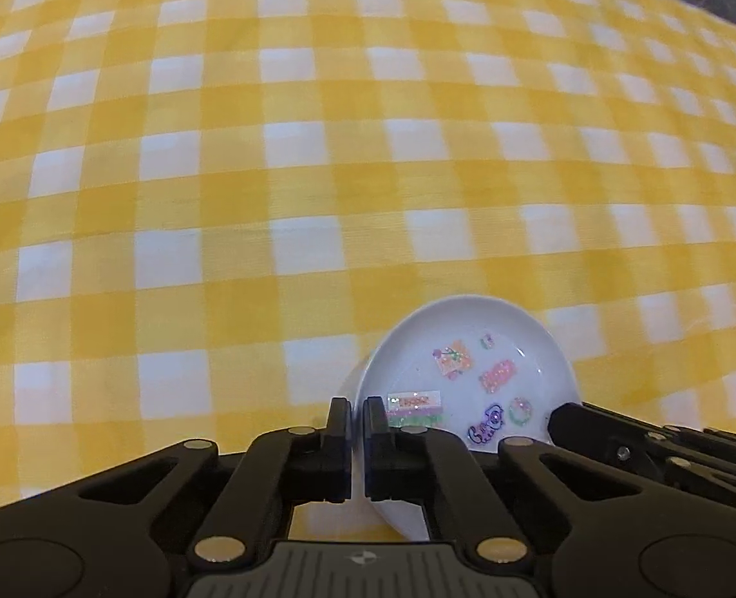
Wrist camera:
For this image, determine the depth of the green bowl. Not in view
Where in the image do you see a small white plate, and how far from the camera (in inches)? [473, 341], 7.3 inches
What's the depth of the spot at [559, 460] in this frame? 3.5 inches
